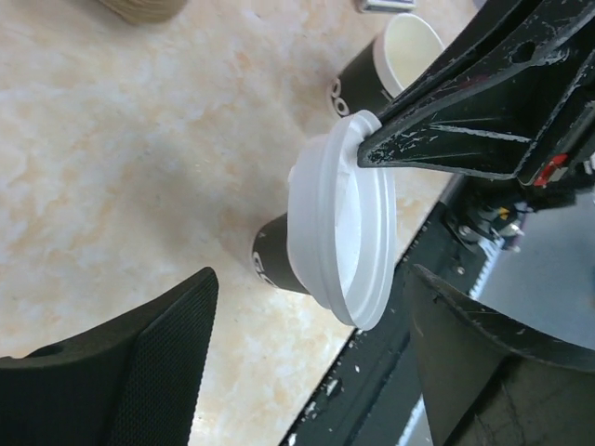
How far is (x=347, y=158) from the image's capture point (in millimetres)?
186

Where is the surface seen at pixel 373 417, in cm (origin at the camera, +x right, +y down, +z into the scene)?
(8.0, 20.4, 41.6)

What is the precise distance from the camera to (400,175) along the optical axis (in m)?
0.490

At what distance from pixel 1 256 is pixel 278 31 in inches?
12.90

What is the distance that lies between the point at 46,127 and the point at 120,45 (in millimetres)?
95

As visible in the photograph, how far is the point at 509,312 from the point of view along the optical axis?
560 mm

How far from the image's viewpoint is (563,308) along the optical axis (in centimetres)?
63.5

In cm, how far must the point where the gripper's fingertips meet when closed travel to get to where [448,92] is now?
9.7

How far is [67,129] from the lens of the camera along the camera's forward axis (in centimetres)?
31.3

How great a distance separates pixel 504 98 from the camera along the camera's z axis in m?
0.175

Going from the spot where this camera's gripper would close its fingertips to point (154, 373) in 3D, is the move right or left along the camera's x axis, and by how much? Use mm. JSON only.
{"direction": "left", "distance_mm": 37}

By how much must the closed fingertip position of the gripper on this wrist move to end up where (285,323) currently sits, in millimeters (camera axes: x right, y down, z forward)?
(-16, 77, 236)

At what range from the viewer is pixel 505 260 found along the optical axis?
572 mm

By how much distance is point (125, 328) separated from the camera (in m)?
0.090

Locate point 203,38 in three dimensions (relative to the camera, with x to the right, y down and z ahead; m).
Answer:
(-0.089, -0.175, 0.382)

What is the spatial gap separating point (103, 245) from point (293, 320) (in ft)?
0.595

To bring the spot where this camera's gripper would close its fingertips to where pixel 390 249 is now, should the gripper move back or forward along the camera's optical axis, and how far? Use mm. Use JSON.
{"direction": "forward", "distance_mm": 55}

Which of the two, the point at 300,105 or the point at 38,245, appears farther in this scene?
the point at 300,105

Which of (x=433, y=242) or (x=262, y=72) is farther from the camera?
(x=433, y=242)

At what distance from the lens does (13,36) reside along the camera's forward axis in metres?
0.303

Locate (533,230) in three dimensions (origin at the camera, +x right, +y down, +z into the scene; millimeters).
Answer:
(373, 12, 619)

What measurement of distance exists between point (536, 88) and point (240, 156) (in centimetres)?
26.6

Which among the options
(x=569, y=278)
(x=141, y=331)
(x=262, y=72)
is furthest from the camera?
(x=569, y=278)

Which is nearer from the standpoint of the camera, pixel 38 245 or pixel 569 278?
pixel 38 245

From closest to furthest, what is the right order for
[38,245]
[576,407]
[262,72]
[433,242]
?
1. [576,407]
2. [38,245]
3. [262,72]
4. [433,242]

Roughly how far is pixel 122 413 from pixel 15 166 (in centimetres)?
28.5

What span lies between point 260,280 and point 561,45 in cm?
29.2
